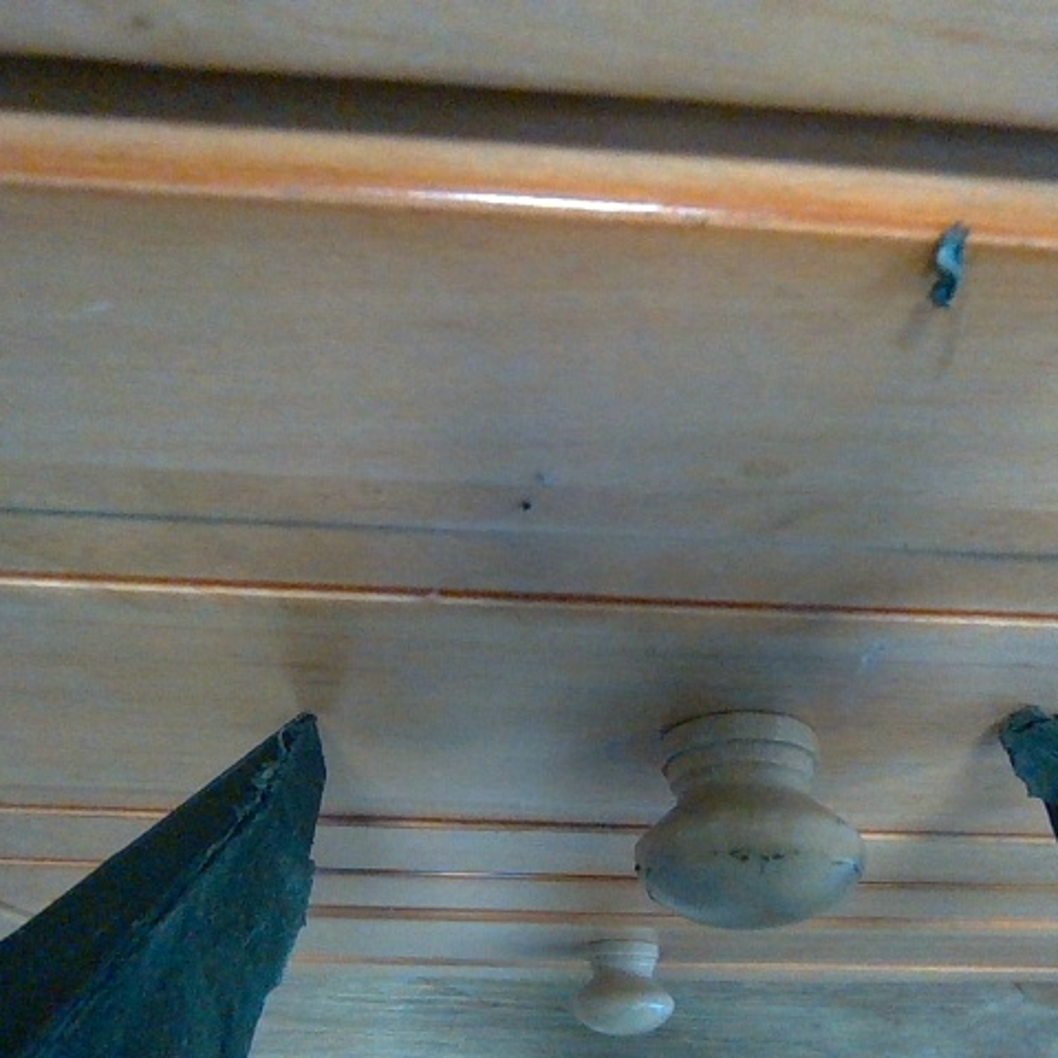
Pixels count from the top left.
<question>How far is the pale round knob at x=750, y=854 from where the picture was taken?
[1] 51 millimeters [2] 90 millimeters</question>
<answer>2</answer>
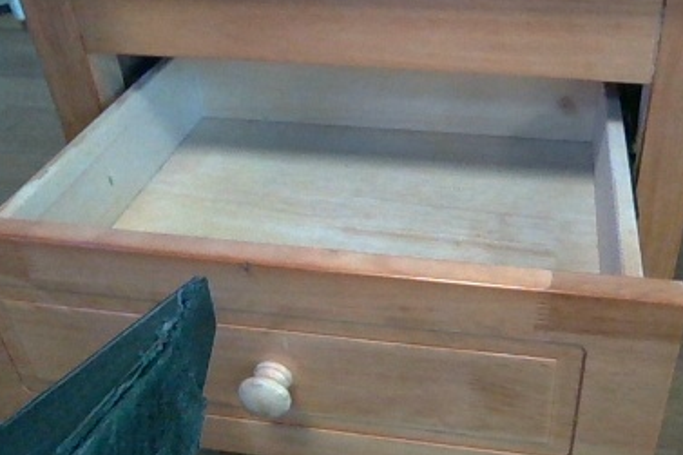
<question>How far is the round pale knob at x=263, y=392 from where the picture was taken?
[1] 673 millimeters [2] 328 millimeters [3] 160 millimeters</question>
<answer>2</answer>
